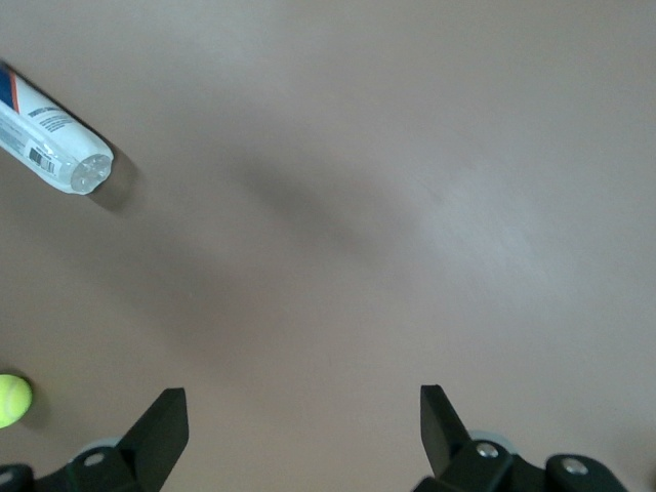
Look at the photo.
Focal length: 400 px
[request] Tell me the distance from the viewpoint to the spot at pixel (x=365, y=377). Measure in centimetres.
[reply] 46.8
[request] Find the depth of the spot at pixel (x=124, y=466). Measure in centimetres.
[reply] 10.0
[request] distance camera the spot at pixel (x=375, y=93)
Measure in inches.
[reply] 16.6
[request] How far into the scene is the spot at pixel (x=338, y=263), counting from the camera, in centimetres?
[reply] 45.4
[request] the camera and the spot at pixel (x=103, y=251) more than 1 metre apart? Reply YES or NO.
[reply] NO
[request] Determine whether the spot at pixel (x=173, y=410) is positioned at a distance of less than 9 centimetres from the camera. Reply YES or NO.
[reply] NO
